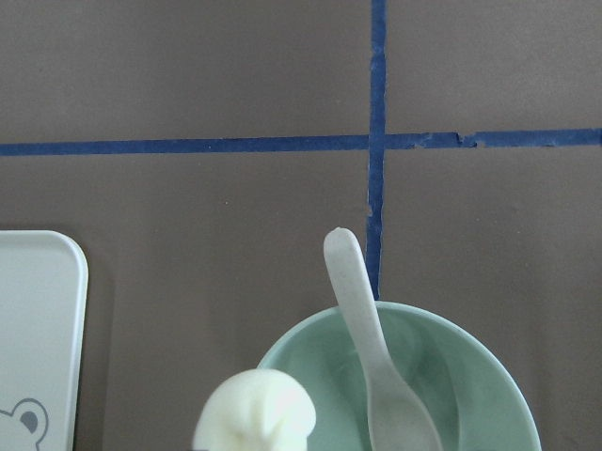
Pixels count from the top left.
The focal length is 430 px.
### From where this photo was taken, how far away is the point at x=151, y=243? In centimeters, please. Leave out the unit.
30.2

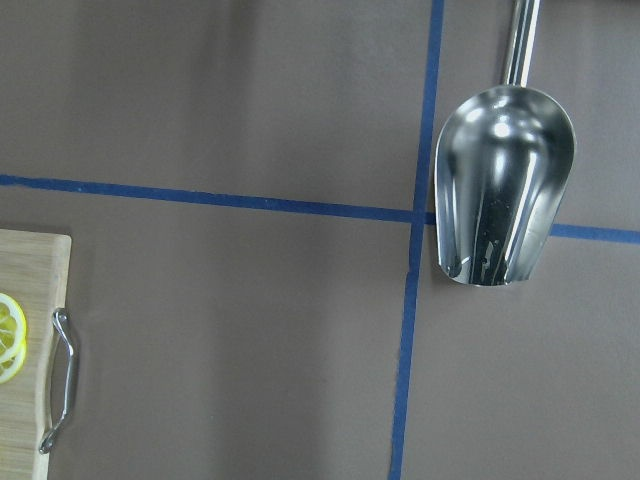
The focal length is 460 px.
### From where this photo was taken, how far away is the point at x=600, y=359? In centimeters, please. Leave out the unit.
35.8

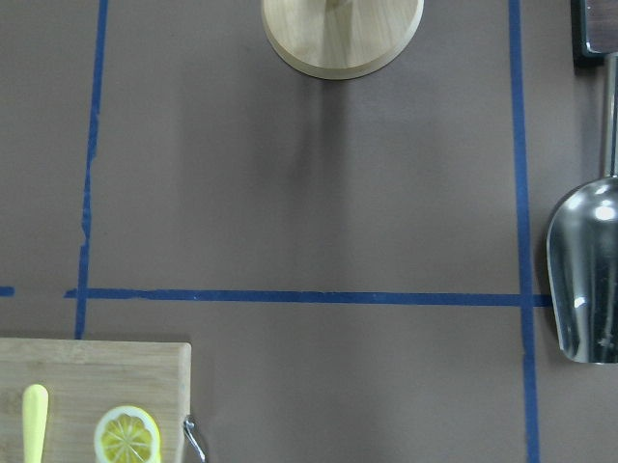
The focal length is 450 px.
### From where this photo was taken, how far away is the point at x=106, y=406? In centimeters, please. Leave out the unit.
39.3

